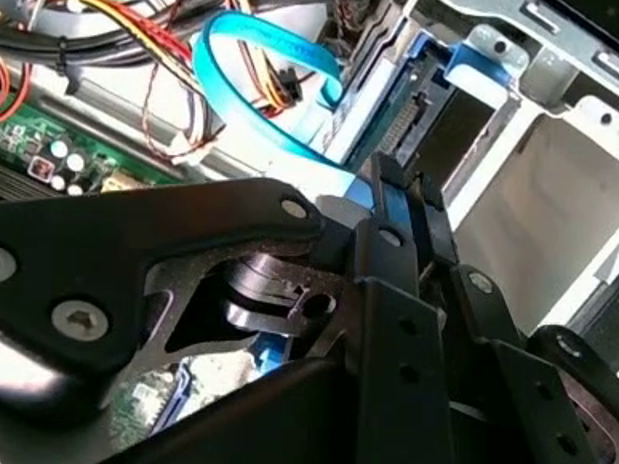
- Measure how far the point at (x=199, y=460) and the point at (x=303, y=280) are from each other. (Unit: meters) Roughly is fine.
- My estimate is 0.05 meters.
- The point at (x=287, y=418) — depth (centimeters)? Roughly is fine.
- The camera is 8 centimeters from the point at (x=287, y=418).
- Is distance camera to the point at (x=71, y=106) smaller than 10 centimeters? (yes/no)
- no
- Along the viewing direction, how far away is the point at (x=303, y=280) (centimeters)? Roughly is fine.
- Looks like 11 centimeters.
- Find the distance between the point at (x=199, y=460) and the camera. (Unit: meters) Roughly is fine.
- It's 0.07 meters away.
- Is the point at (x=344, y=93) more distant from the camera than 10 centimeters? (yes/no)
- yes
